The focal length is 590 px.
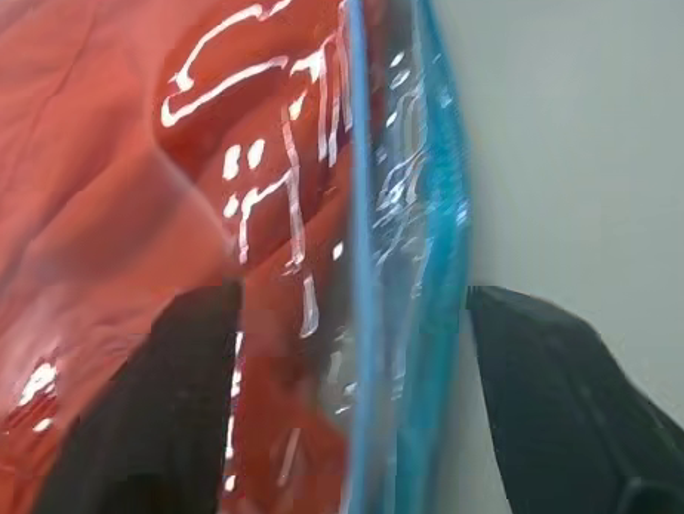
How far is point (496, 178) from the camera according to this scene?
0.13m

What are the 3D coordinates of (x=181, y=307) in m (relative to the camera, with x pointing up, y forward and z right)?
(-0.007, 0.082, -0.023)

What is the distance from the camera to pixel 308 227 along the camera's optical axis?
124 millimetres

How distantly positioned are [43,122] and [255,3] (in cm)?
6.5

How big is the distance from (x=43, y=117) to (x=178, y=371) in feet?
0.39

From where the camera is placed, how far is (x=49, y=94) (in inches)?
6.25

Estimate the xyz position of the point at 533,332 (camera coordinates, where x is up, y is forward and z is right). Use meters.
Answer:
(-0.010, 0.077, 0.025)

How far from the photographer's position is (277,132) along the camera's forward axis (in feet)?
0.44

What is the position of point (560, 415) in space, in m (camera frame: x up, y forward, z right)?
(-0.018, 0.068, 0.025)

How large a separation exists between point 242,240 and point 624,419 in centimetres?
8.5

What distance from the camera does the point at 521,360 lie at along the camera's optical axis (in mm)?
78

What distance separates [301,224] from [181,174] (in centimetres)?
3.4

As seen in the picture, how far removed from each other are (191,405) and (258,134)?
82mm

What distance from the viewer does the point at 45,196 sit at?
143 millimetres

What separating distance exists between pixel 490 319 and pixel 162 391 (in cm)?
4.9

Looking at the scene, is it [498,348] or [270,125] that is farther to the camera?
[270,125]

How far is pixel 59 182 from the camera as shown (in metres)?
0.14

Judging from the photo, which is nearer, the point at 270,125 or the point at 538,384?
the point at 538,384

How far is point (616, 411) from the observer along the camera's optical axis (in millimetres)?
65

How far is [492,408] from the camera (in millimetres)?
87
